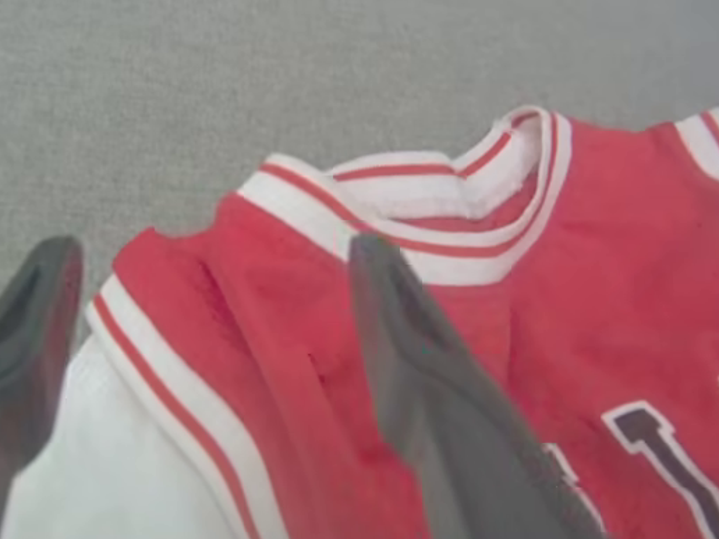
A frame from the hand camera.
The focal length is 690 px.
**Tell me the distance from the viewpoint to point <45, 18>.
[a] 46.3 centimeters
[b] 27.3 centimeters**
b

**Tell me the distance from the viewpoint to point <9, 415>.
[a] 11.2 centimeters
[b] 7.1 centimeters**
b

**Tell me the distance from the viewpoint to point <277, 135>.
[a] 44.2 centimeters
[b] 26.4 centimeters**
b

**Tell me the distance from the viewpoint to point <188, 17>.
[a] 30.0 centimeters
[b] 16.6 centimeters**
a

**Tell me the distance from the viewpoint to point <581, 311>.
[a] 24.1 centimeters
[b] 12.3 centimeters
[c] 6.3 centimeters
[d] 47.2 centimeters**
a

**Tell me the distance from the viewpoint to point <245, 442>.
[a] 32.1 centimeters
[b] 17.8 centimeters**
b

